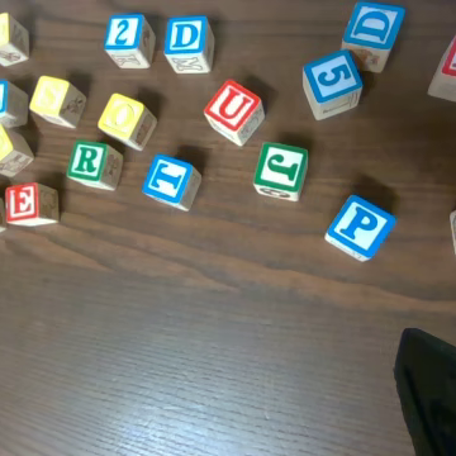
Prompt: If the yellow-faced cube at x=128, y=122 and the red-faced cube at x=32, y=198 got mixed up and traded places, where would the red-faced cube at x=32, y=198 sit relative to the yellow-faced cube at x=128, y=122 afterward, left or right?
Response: right

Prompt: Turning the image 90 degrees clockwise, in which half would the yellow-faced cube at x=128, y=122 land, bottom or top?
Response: top

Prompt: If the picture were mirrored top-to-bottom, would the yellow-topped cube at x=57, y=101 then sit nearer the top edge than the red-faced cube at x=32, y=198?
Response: no

